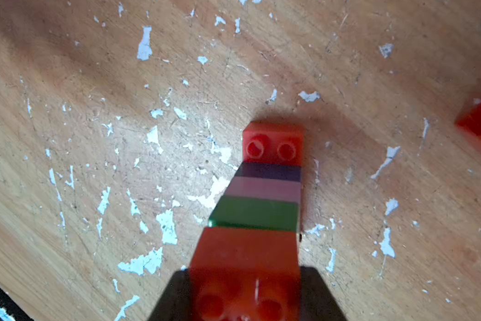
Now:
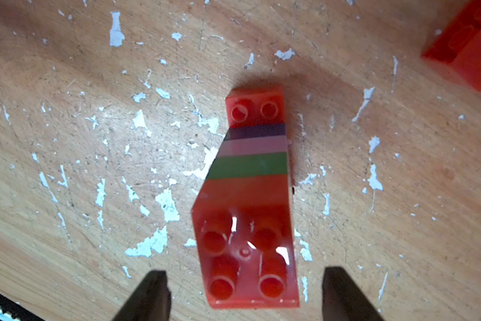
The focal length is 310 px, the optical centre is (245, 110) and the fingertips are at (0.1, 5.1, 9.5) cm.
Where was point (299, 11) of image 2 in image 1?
[330, 56]
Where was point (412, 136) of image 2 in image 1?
[434, 206]
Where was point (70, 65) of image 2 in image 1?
[95, 71]
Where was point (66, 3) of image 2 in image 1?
[102, 11]
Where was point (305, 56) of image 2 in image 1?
[329, 102]
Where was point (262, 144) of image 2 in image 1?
[274, 188]
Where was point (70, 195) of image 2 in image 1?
[74, 196]
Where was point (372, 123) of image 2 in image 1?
[392, 183]
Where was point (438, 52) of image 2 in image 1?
[475, 124]
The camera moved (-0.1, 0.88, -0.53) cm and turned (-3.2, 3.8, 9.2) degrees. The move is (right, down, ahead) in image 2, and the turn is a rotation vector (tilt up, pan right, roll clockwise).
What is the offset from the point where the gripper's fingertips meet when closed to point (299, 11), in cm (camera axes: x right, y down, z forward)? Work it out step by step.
Match in image 1: (330, 56)
Lens distortion: small, but non-square pixels can throw off triangulation
Estimated depth ≈ 17.3 cm
Right of the camera ≈ 3.0 cm
Down from the camera ≈ -5.1 cm
Offset = (right, down, depth) - fingertips = (3.0, -5.1, 17.3) - (0.1, 5.1, 9.5) = (2.9, -10.2, 7.8) cm
Would closing now pinch that exact spot? no
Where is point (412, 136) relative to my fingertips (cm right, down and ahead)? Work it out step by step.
Match in image 1: (434, 206)
Lens distortion: small, but non-square pixels can throw off triangulation
Estimated depth ≈ 18.1 cm
Right of the camera = (x - centre x) × depth / focal length = (412 - 245) × 18.1 / 310 = 9.8 cm
Down from the camera = (y - centre y) × depth / focal length = (136 - 110) × 18.1 / 310 = 1.5 cm
Offset = (right, down, depth) - fingertips = (9.8, 1.5, 18.1) - (0.1, 5.1, 9.5) = (9.7, -3.6, 8.6) cm
Would closing now pinch that exact spot? no
